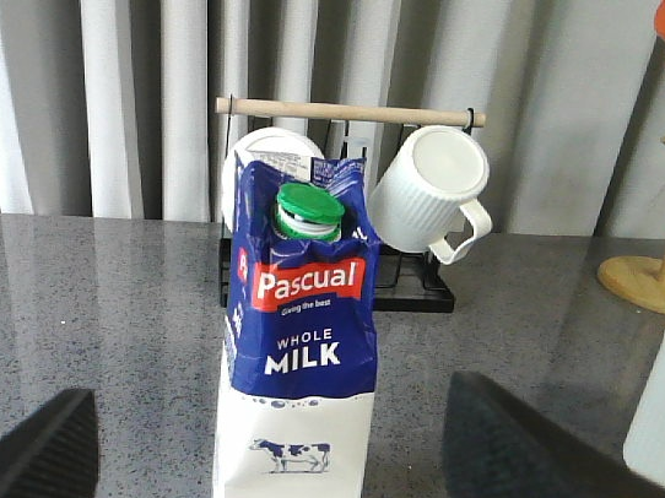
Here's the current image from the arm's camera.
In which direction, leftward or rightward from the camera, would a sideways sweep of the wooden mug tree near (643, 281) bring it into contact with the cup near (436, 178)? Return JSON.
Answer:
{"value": "leftward"}
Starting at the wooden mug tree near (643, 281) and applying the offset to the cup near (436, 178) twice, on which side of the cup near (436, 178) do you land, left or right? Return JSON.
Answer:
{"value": "left"}
